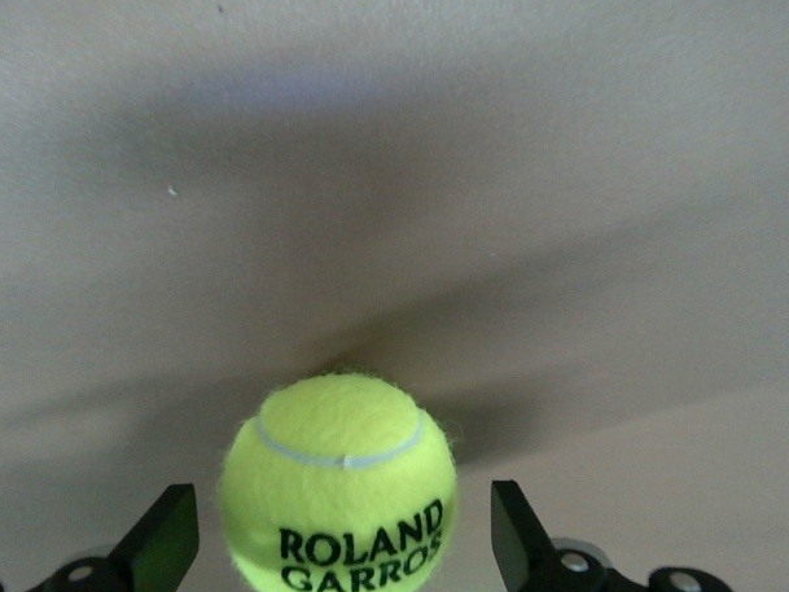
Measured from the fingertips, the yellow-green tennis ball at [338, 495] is 4.5 centimeters away.
